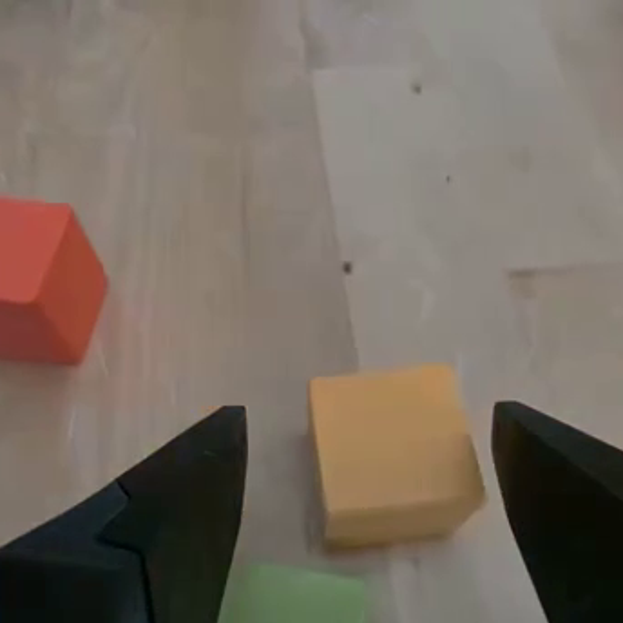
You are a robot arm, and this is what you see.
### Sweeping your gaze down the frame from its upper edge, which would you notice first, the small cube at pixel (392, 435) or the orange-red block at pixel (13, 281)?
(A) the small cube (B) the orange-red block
B

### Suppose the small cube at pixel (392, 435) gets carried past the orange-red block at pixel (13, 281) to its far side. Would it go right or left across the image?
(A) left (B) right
A

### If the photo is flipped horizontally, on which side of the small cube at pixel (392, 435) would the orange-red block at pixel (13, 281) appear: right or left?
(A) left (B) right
B

